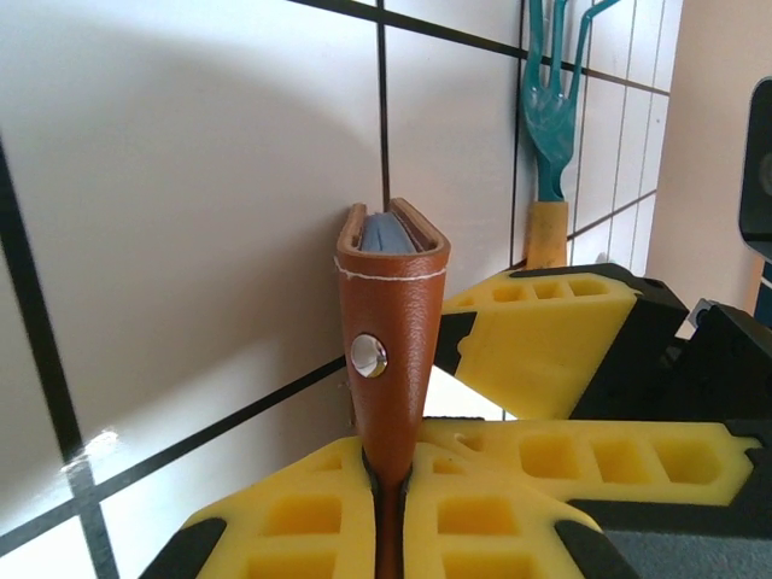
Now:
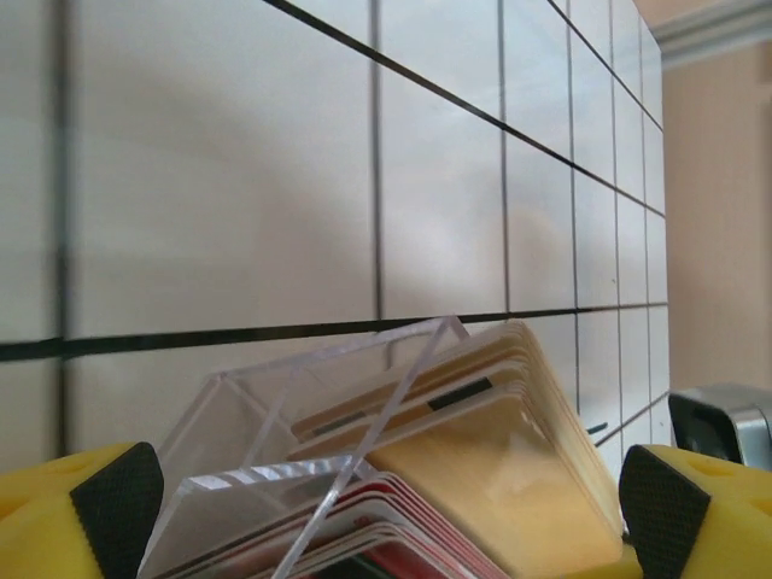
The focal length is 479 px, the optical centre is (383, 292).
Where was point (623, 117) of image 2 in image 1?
out of view
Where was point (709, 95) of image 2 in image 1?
out of view
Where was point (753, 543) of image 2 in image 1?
on the gripper
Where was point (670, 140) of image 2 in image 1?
out of view
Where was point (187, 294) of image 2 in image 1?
out of view
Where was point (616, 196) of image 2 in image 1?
out of view
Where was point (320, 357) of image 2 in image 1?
out of view
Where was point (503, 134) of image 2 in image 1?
out of view
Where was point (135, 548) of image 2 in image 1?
on the gripper
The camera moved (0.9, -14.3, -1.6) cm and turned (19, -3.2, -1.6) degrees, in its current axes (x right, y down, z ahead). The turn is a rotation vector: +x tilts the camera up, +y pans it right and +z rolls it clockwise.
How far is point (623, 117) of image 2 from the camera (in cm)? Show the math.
Match in image 1: out of view, so can't triangulate
Depth ≈ 42.5 cm
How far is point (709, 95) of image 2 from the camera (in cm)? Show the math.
Match in image 1: out of view, so can't triangulate
Depth ≈ 57.3 cm
